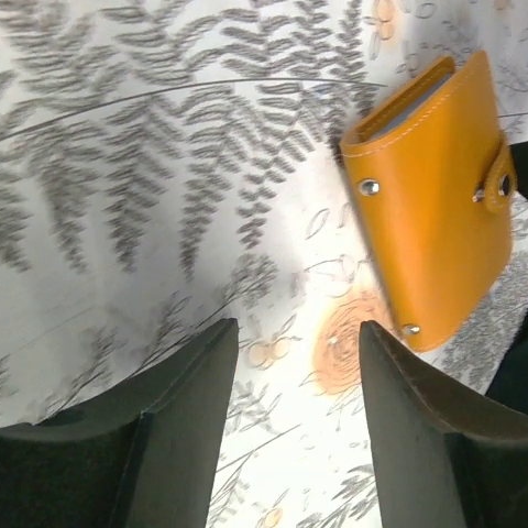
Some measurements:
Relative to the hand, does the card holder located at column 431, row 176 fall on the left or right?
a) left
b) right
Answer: b)
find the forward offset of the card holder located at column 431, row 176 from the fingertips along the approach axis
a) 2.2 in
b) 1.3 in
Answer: a)
